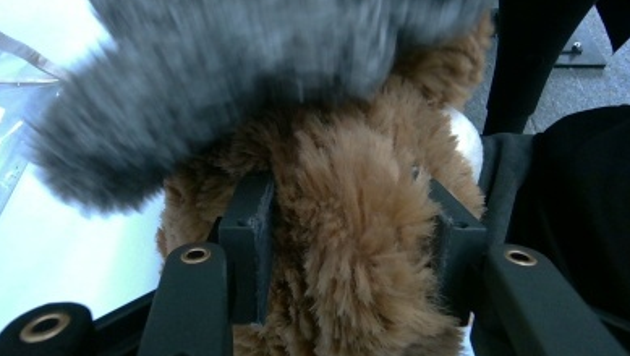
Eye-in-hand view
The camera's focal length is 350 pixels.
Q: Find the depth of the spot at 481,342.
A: 0.070 m.
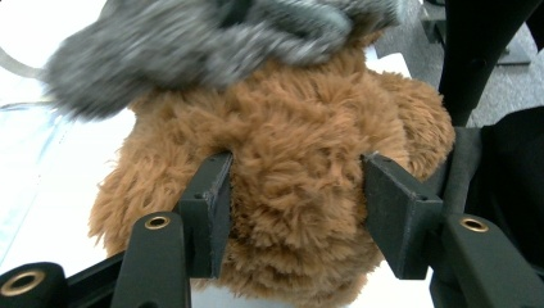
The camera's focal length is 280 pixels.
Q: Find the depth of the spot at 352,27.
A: 0.117 m.
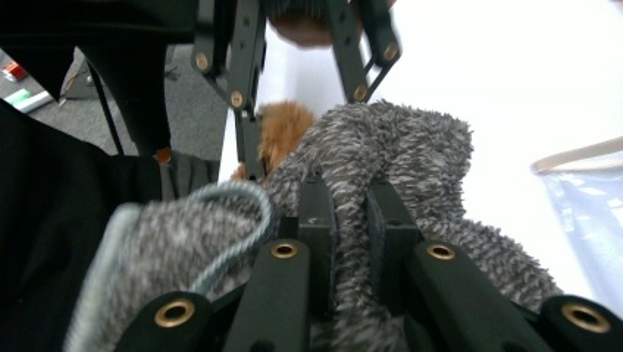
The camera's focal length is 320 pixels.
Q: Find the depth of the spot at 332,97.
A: 0.329 m.
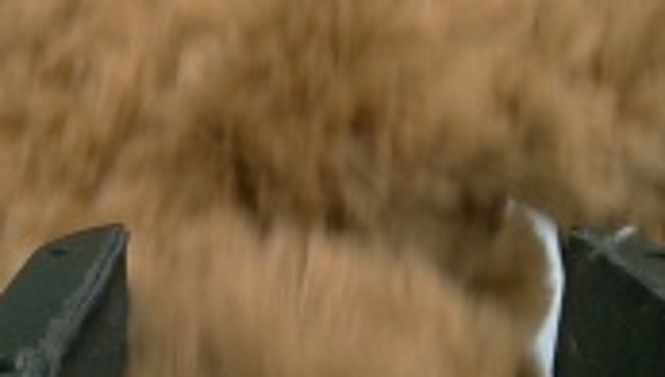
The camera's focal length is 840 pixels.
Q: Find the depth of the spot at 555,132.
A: 0.135 m.
